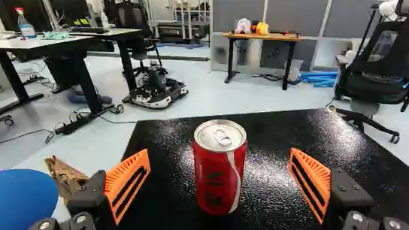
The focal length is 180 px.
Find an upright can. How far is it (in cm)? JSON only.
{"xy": [214, 183], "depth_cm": 19.2}
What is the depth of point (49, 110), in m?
2.028
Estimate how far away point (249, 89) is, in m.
2.614
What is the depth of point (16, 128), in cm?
170.4
